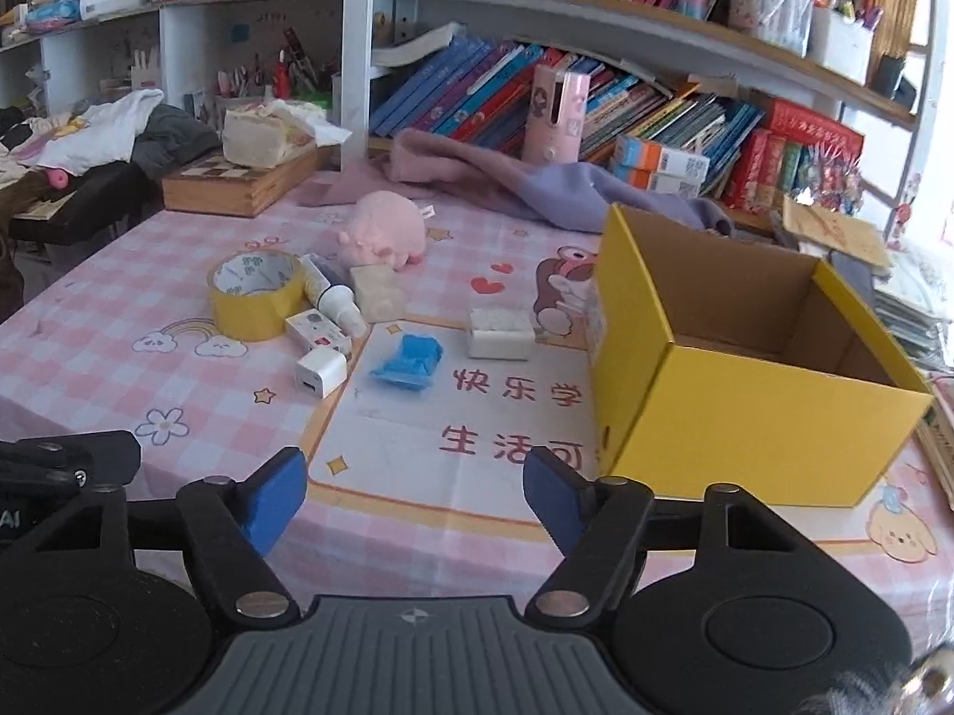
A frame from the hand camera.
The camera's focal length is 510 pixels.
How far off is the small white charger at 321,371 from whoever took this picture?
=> 35.2 cm
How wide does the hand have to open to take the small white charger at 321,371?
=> 3.3 cm
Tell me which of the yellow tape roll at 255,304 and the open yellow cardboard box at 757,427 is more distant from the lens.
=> the yellow tape roll
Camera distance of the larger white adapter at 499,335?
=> 40.1 cm
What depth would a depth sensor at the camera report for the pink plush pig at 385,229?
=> 47.3 cm
